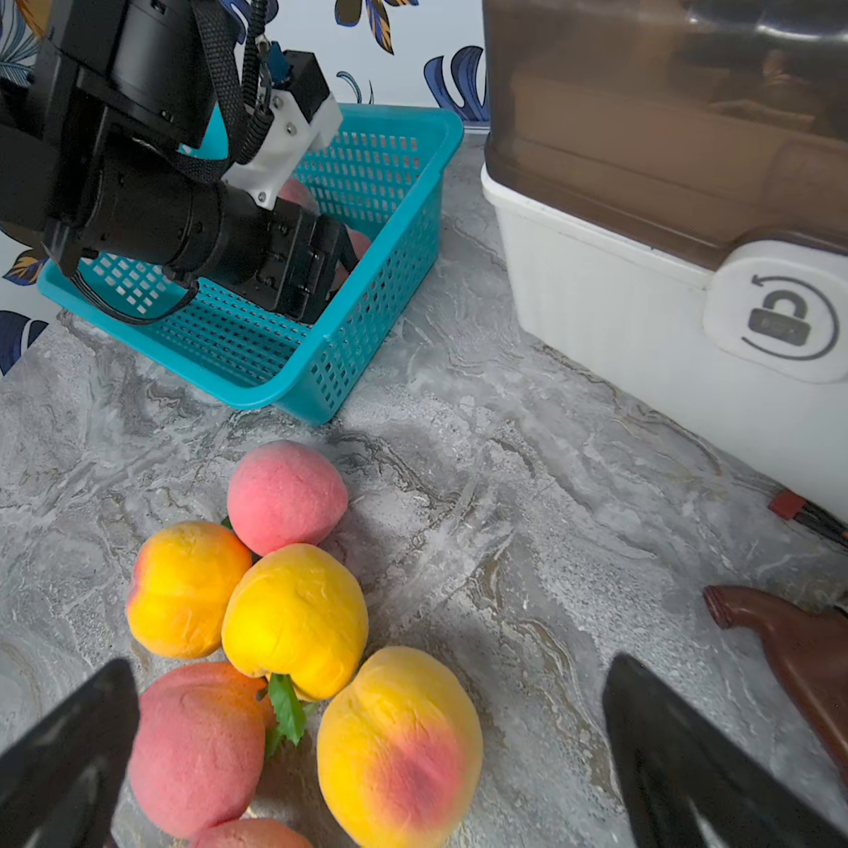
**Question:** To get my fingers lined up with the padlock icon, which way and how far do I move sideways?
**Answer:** About 0.144 metres to the right.

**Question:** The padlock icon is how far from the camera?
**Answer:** Depth: 0.174 metres.

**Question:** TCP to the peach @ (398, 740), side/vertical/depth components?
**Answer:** 0.009 metres to the right, 0.124 metres down and 0.064 metres forward to reach the peach @ (398, 740).

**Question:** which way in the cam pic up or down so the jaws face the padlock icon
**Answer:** Up from the camera's view.

